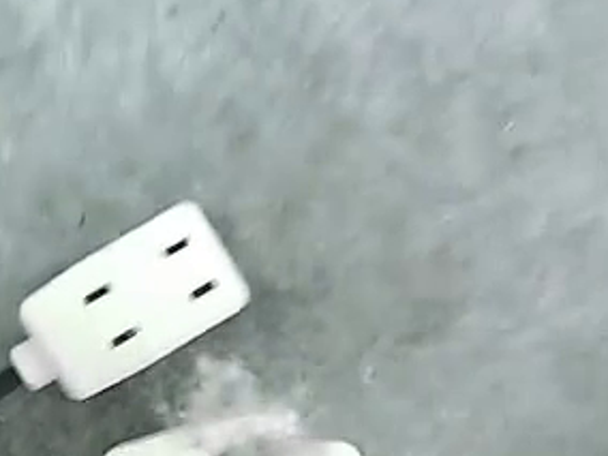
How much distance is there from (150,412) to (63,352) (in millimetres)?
31

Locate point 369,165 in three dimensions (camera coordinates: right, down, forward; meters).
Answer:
(0.017, -0.016, 0.257)

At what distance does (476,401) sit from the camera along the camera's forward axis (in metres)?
0.258

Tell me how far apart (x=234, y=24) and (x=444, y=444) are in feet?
0.404

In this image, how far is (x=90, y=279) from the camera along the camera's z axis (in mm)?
235

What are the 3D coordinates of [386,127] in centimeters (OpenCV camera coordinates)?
(2.2, -2.6, 25.7)

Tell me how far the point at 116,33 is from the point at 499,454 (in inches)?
5.87

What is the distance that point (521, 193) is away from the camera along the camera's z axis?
25.9 cm

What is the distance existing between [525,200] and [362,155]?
0.046 m

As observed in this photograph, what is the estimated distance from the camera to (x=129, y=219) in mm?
253

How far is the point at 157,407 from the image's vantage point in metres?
0.252

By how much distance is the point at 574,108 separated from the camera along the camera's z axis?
260 millimetres

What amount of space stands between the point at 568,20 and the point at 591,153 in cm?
3.5

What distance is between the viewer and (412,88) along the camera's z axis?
10.14 inches

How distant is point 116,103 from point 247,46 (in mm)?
36

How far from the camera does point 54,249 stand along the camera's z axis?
25.2 cm

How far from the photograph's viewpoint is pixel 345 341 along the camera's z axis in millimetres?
256

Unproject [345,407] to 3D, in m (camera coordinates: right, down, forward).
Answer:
(0.011, 0.048, 0.256)
